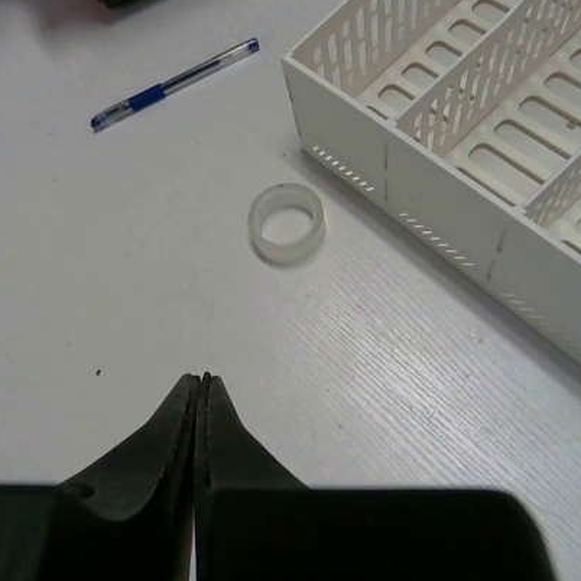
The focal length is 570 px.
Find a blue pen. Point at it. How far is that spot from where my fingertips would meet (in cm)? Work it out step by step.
Where the fingertips would meet: at (201, 389), depth ≈ 14.9 cm
Blue pen: at (153, 94), depth ≈ 45.8 cm
Ahead = object depth - fingertip depth = 45.8 - 14.9 = 30.9 cm
Right of the fingertips ≈ -5.2 cm
Down from the fingertips ≈ -20.5 cm
Distance = √(ahead² + right² + down²) = √(30.9² + (-5.2)² + (-20.5)²) = 37.4 cm
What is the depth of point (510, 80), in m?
0.36
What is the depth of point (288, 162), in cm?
41.1
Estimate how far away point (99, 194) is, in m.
0.45
